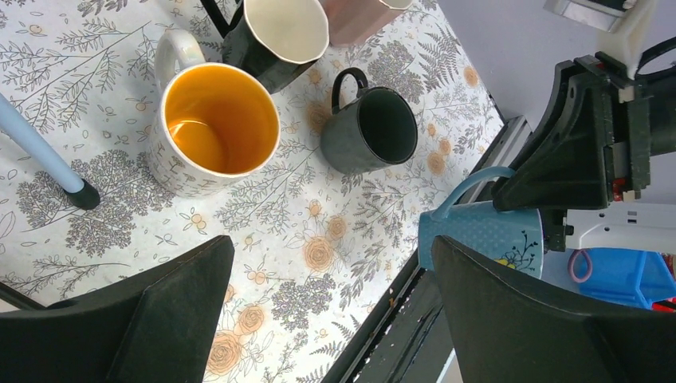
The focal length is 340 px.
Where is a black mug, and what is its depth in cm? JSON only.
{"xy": [359, 141], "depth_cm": 36.3}
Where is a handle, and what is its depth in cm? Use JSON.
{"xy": [355, 72], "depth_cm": 38.4}
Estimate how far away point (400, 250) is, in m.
0.485
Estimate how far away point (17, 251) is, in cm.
26.4
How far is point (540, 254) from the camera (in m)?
0.280
